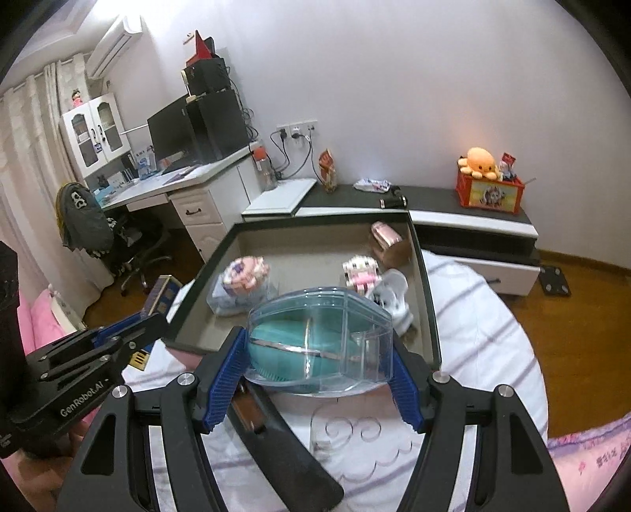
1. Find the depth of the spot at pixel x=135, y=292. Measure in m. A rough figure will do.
1.66 m
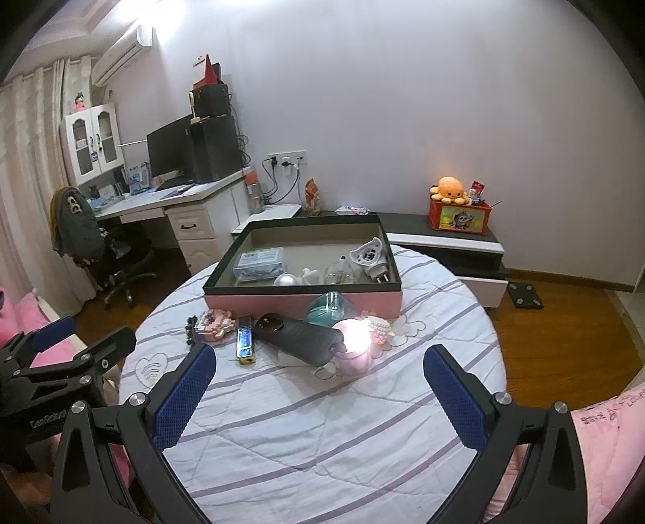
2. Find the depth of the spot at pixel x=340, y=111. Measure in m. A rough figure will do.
1.17 m
